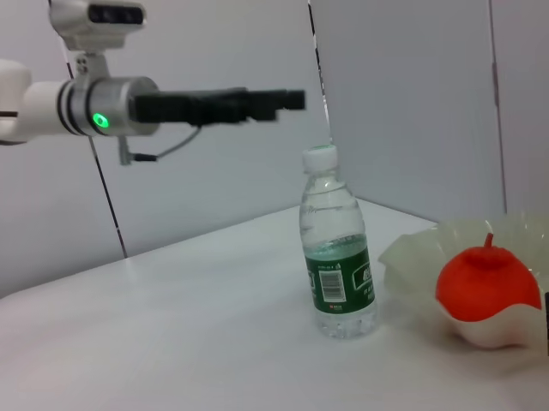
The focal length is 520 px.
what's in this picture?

a robot arm with a dark gripper reaches over a white table that holds a bottle with a green label and a pale bowl with a red, fruit-like object in it.

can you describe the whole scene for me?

a white robot arm with a glowing green light and a black gripper comes in from the left over a white tabletop. a clear bottle with a green label and a white cap stands on the table, and to its right is a pale, wavy-edged bowl holding something round and red. plain light grey panels make up the background.

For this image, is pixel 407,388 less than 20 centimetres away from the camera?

nope

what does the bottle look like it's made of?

it looks like clear plastic.

